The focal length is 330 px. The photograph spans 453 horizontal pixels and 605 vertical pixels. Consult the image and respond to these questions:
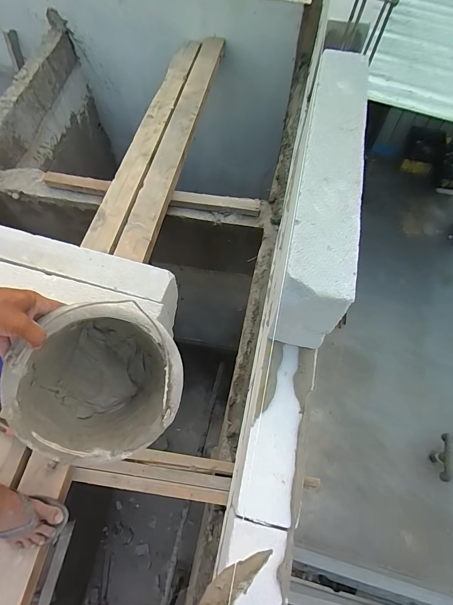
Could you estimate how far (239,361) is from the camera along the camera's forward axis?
1.049m

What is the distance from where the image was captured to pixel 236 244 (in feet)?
4.604

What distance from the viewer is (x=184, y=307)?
2.031m

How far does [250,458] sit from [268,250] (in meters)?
0.851

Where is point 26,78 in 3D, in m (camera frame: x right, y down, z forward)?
(-0.971, -1.080, 1.641)

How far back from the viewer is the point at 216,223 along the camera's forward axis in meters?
1.320

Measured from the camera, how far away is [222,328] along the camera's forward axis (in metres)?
2.160

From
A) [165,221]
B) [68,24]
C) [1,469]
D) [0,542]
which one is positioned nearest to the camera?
[0,542]

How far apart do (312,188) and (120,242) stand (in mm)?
812

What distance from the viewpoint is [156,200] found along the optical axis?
1.224 m

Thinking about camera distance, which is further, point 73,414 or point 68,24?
point 68,24

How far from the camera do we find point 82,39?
180.7 centimetres

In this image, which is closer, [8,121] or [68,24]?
[8,121]

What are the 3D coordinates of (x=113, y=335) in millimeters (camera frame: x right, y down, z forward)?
(-217, 64, 620)

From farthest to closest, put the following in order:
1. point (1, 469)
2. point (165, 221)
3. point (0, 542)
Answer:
point (165, 221), point (1, 469), point (0, 542)

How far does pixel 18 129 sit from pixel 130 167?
74.7cm

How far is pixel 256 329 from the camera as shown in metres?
1.097

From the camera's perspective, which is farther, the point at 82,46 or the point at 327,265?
the point at 82,46

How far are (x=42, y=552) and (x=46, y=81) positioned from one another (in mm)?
2038

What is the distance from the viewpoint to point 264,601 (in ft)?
1.468

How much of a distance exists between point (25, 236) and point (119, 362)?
0.556 metres

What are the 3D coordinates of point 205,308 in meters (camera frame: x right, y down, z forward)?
(-0.128, 0.039, 1.983)

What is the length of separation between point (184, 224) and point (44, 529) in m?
1.083
